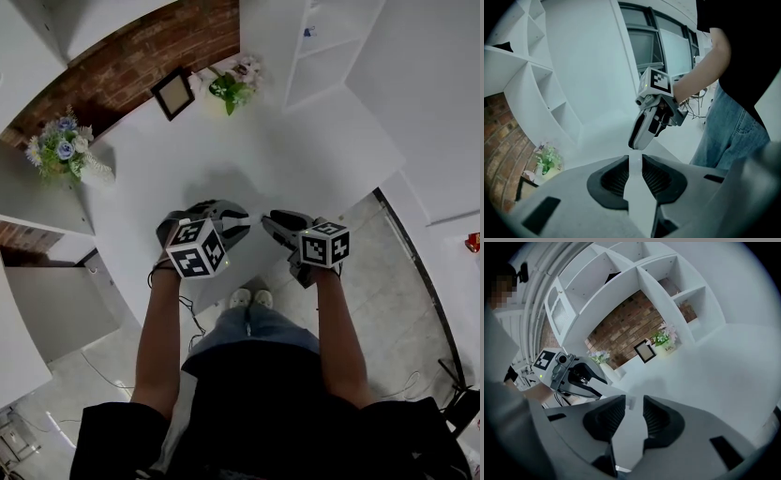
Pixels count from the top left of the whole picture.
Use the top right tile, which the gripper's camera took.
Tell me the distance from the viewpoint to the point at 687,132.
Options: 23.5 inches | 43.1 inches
43.1 inches
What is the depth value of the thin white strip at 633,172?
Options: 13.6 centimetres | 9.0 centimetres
9.0 centimetres
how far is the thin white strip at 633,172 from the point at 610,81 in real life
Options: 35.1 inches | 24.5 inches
35.1 inches
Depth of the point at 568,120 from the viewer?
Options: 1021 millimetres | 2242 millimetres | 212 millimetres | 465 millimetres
465 millimetres
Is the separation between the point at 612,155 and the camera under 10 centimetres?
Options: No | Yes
No
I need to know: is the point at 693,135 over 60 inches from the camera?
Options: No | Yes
No
